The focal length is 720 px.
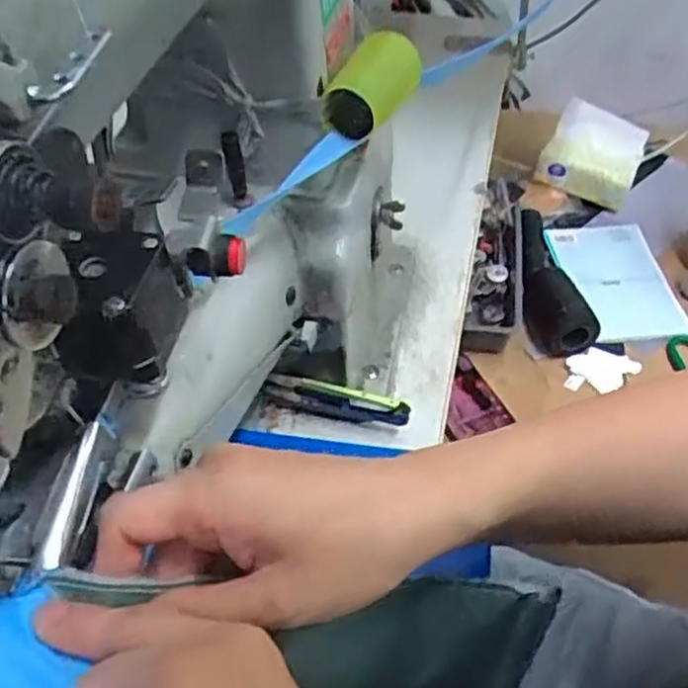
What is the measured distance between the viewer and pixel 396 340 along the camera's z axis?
0.591m

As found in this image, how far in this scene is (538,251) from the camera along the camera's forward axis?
0.993 meters

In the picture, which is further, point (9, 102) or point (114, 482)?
point (114, 482)

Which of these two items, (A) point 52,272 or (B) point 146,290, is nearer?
(A) point 52,272

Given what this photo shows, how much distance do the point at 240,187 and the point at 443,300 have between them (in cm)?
26.2

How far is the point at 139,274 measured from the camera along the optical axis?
261 millimetres

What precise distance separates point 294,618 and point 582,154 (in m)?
0.967

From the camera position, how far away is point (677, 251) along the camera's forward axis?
0.996 m

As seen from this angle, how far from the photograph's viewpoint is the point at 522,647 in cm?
37.3

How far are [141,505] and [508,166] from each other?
3.604ft

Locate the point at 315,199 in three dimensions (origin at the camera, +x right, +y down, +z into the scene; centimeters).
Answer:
(-1.7, -8.9, 43.7)

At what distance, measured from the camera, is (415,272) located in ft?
2.146

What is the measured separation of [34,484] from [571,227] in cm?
89.6

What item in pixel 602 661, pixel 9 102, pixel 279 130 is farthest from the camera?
pixel 602 661

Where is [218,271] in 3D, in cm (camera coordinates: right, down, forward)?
(-5.2, -3.0, 29.8)

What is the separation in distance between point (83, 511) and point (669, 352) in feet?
2.654

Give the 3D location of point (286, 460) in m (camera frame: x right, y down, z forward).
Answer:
(-0.024, 0.047, 0.293)

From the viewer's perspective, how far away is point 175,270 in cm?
28.7

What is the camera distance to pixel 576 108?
1077 millimetres

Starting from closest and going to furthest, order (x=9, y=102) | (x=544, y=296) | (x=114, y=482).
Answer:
(x=9, y=102) → (x=114, y=482) → (x=544, y=296)

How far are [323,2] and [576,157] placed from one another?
2.544 feet

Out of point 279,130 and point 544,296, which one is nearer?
point 279,130

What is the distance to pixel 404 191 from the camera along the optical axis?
0.693 meters
